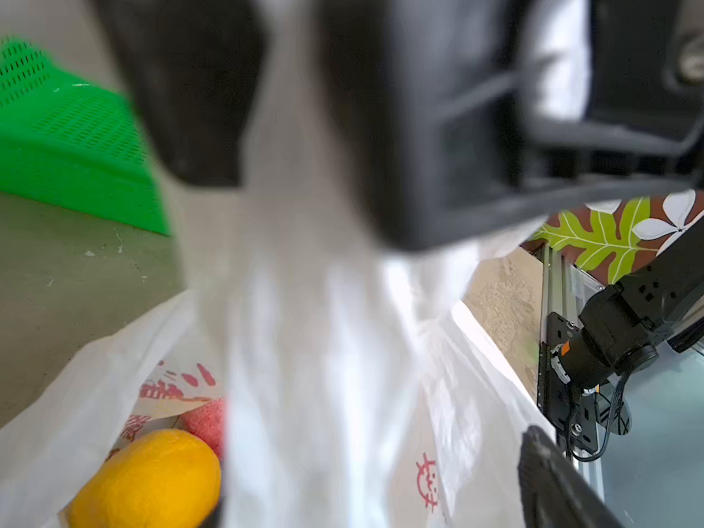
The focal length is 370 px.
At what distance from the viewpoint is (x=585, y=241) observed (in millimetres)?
681

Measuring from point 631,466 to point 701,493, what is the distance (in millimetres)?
121

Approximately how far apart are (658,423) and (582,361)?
0.197 metres

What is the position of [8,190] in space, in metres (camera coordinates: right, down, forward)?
(-0.296, -0.063, 0.382)

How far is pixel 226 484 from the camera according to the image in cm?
7.8

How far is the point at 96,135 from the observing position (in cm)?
46.6

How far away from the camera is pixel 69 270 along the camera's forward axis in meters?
0.363

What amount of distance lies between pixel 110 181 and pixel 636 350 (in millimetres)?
542

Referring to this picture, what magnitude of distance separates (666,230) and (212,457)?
0.761 meters

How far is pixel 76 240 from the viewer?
1.254 ft

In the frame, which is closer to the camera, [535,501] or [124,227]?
[535,501]

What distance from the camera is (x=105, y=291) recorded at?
36.1 centimetres

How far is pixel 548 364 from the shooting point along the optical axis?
487 millimetres

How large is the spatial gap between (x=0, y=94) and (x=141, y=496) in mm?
409

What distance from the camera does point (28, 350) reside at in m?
0.316

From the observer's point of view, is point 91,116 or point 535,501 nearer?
point 535,501

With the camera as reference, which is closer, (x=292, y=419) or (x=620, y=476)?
(x=292, y=419)

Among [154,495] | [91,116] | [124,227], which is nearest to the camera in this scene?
[154,495]

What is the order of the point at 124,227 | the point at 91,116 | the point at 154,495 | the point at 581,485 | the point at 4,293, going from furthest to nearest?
the point at 91,116 > the point at 124,227 > the point at 4,293 > the point at 154,495 > the point at 581,485

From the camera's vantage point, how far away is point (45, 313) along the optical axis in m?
0.335

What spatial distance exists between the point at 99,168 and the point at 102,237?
0.298ft

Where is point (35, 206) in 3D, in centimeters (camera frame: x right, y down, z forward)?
(-28.1, -5.2, 39.1)

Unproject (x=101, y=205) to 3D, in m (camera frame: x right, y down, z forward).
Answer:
(-0.222, -0.052, 0.382)
